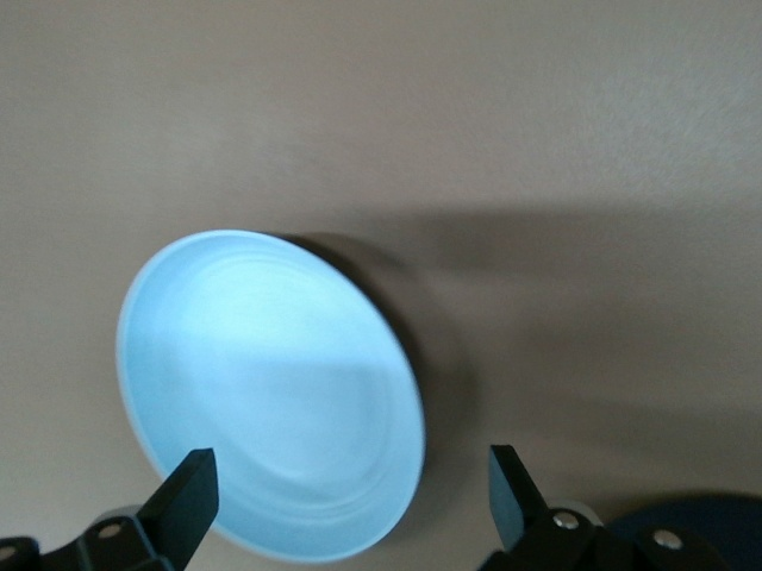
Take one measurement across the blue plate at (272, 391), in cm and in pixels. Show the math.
True size ≈ 19.9 cm
Edges: (141, 270), (400, 517)
Size in pixels = √((400 − 141)² + (517 − 270)²) = 358 px
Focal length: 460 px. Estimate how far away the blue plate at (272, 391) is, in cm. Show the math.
Distance = focal length × true size ÷ size in pixels = 460 × 19.9 ÷ 358 = 25.6 cm
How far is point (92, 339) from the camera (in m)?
0.35
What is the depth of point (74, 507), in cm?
40.4
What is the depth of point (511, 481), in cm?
12.3
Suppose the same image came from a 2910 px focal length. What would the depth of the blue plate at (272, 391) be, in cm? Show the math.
Distance = focal length × true size ÷ size in pixels = 2910 × 19.9 ÷ 358 = 161.8 cm
